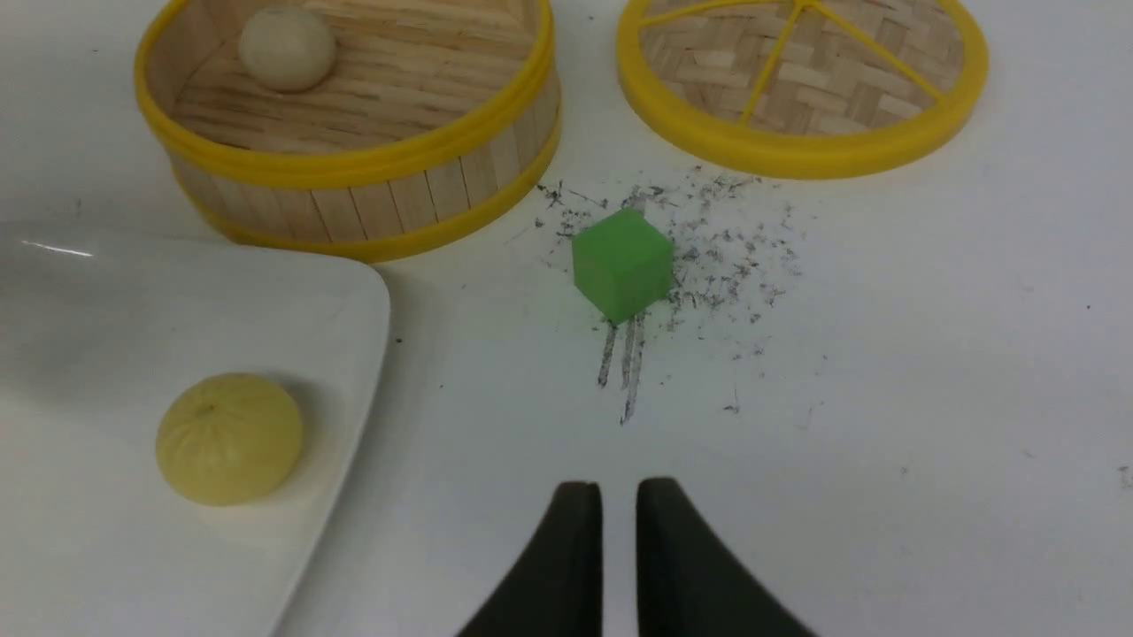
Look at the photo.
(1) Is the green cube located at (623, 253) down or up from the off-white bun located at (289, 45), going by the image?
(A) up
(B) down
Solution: (B)
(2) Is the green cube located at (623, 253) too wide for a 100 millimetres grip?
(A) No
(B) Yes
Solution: (A)
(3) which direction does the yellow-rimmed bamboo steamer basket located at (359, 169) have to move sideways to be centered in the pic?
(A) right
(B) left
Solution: (A)
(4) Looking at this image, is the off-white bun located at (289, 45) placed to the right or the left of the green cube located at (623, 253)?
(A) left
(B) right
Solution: (A)
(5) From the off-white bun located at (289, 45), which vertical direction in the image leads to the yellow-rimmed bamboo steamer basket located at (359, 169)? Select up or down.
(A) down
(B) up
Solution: (A)
